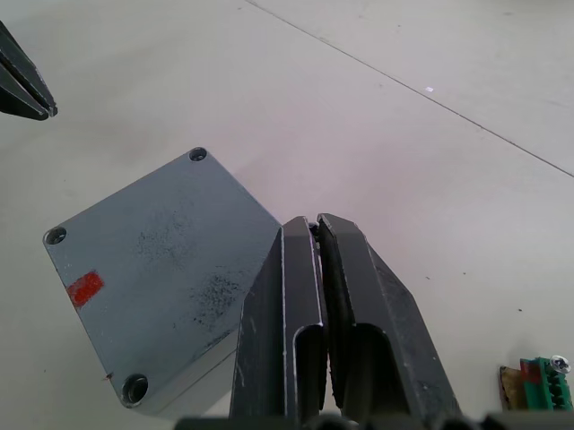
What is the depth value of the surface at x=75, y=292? Roughly 11.4 cm.
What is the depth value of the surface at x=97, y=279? Roughly 11.6 cm.
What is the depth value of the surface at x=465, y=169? Roughly 20.3 cm.
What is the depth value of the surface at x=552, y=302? Roughly 15.3 cm.
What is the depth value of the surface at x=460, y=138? Roughly 21.9 cm.
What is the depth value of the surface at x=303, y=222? Roughly 10.2 cm.
